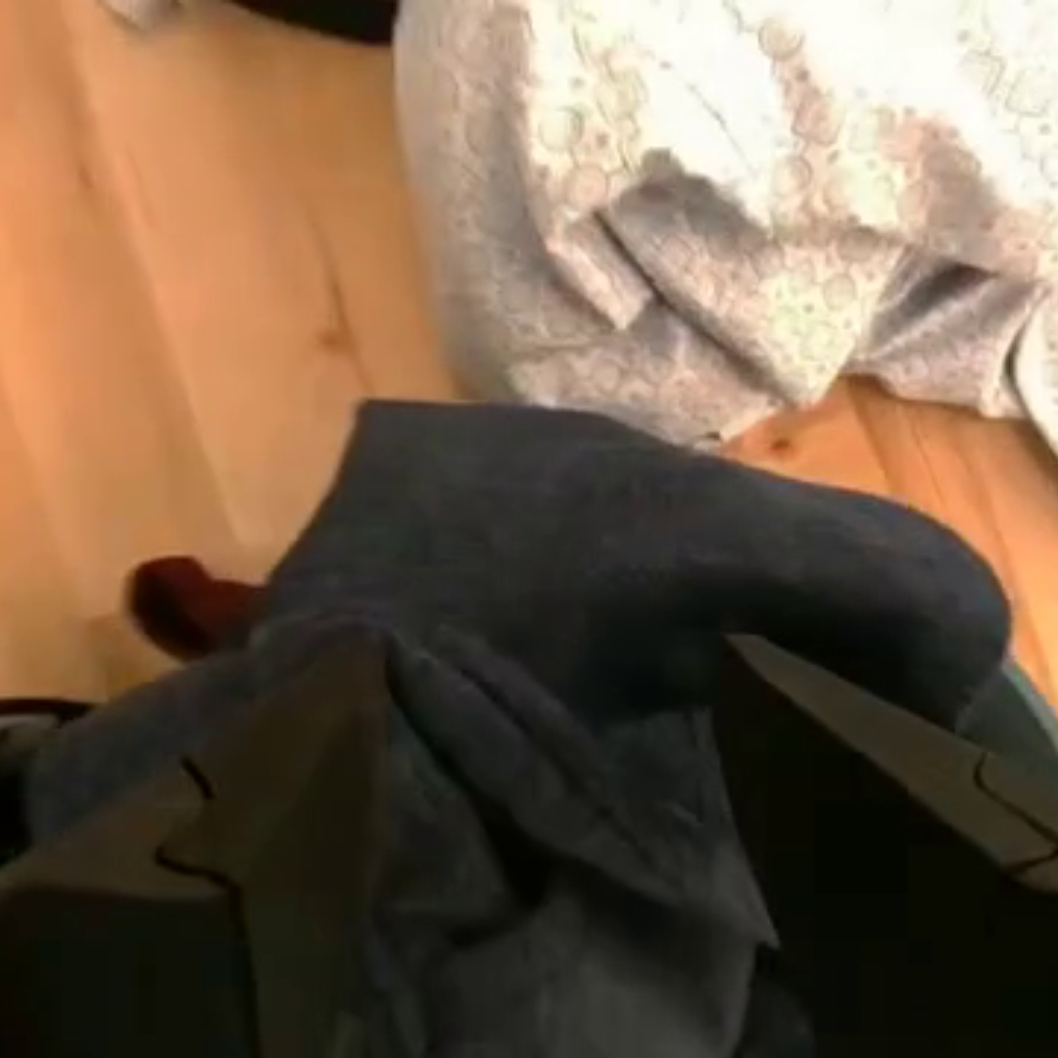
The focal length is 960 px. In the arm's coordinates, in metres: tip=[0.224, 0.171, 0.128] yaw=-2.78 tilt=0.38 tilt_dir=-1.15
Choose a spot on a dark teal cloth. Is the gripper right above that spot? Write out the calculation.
Dark teal cloth: at (571, 733)
Going straight down, the gripper lands at: (565, 681)
Gap right in the picture ≈ 0.001 m
Gap up in the picture ≈ -0.006 m
Picture right, in the arm's axes = (cos(yaw), sin(yaw)) = (cos(-2.78), sin(-2.78)) = (-0.935, -0.354)
Picture up, in the arm's axes = (-sin(yaw), cos(yaw)) = (0.354, -0.935)
Move = gap right × picture right + gap up × picture up = 0.001 × (-0.935, -0.354) + (-0.006) × (0.354, -0.935) = (-0.003, 0.005) m
Goal = tip + move = (0.224, 0.171) + (-0.003, 0.005) = (0.221, 0.176) m
Distance to move = √((-0.003)² + 0.005²) = 0.006 m
Lined up (within 0.02 m)? 0.006 < 0.02, so yes
